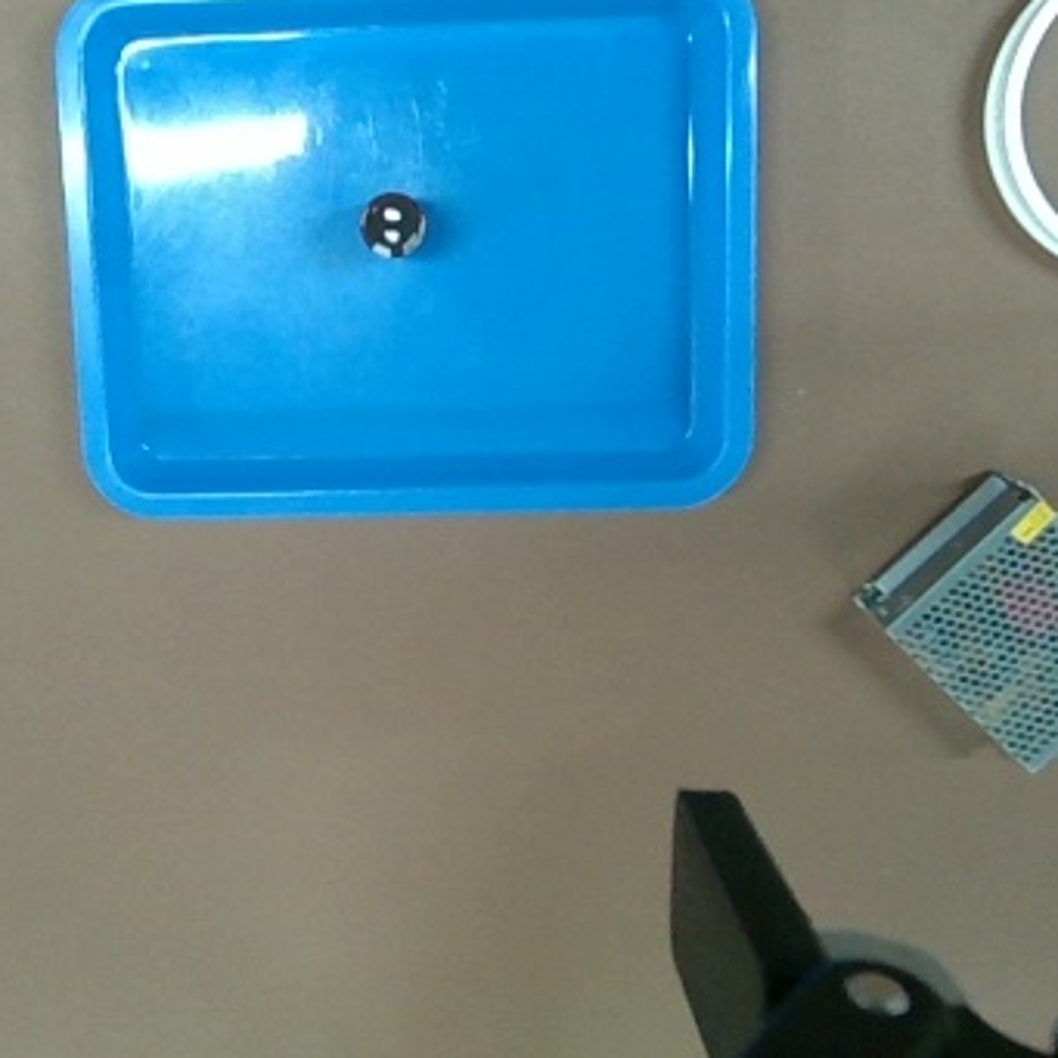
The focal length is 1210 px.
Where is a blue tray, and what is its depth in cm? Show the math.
Location: (100, 265)
Opposite edges: (69, 245), (758, 230)
Size in pixels = √((758 − 69)² + (245 − 230)²) = 689 px
True size ≈ 33.9 cm
Depth = focal length × true size ÷ size in pixels = 1210 × 33.9 ÷ 689 = 59.5 cm
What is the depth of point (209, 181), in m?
0.61
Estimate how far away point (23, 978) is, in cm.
68.7
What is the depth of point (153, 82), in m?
0.61
